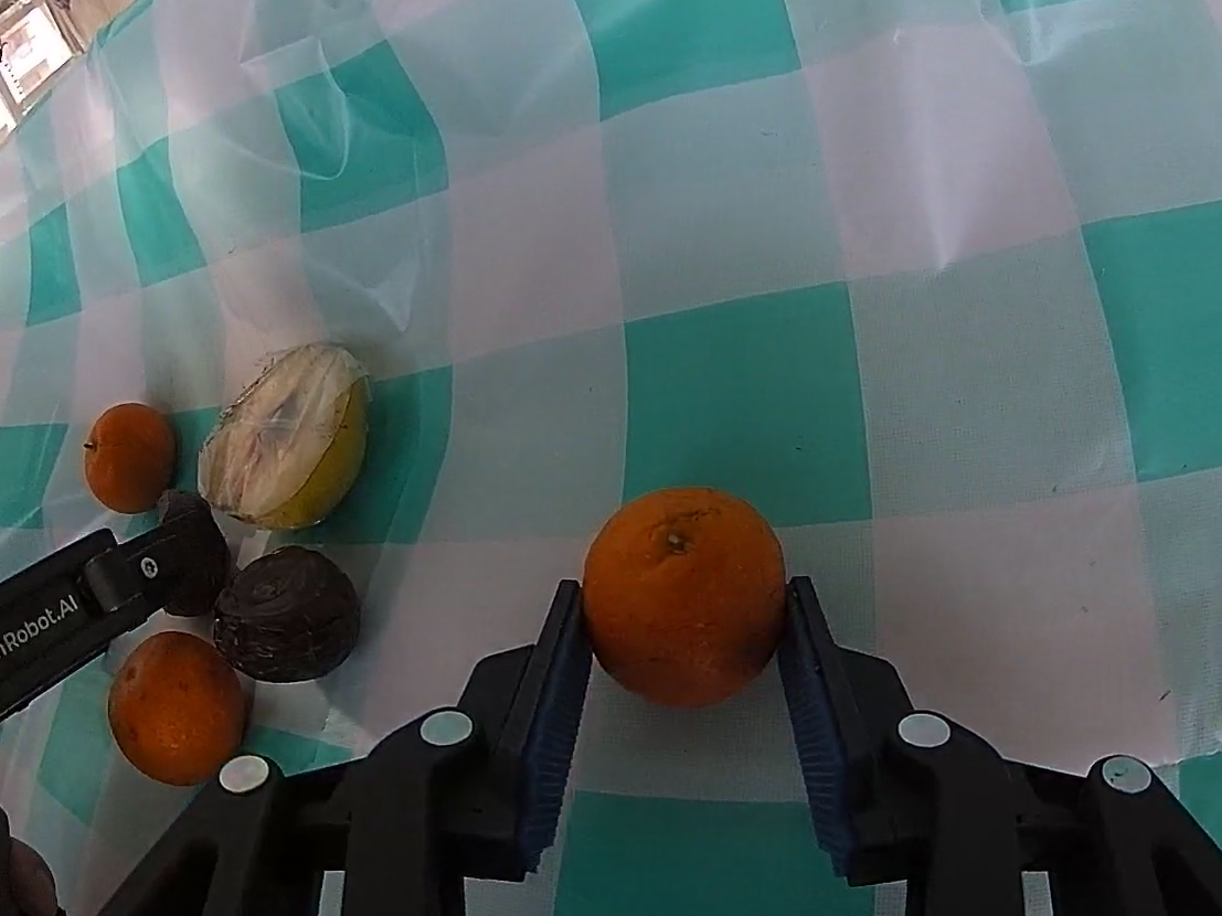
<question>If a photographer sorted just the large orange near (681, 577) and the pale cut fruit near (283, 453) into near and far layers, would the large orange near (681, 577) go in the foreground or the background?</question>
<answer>the foreground</answer>
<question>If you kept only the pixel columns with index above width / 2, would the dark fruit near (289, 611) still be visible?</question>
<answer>no</answer>
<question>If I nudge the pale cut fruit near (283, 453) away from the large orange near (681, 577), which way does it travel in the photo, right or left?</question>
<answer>left</answer>
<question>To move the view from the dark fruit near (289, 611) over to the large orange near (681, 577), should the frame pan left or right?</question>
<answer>right</answer>
